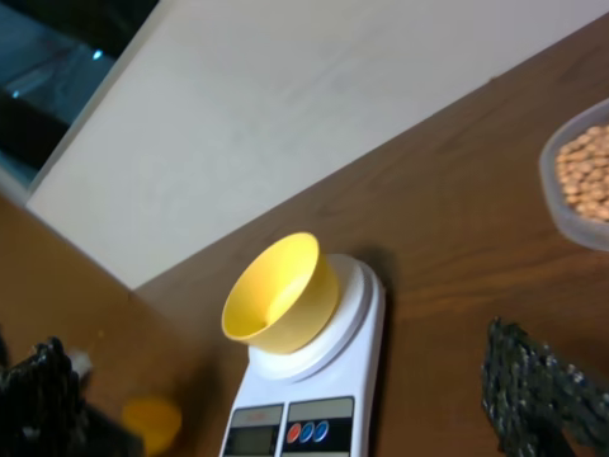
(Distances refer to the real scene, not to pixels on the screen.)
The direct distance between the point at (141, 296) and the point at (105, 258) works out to 5.7 inches.
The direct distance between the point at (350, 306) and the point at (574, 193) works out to 7.2 inches.
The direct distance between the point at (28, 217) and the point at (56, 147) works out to 10.2 inches.
